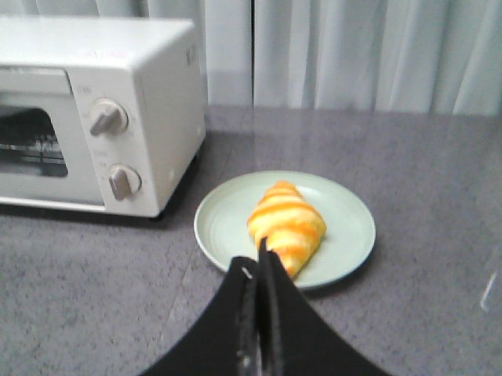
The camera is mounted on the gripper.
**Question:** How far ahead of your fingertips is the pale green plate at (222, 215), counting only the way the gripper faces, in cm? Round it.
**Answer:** Approximately 32 centimeters.

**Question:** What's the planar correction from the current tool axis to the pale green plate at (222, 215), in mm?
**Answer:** It's 37 millimeters to the left and 133 millimeters down.

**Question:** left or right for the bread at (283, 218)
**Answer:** Hmm, right.

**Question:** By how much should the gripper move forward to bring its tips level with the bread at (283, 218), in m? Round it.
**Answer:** That'd be 0.26 meters.

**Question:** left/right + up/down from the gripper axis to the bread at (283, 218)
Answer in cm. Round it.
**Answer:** In the gripper frame, pointing the fingers straight at the bread at (283, 218) calls for a shift of 3 centimeters to the right and 11 centimeters down.

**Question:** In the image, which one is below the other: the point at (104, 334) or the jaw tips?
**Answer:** In the image, the point at (104, 334) is below the jaw tips.

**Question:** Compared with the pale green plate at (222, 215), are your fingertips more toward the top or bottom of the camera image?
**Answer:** The fingertips are nearer the bottom of the camera image than the pale green plate at (222, 215).

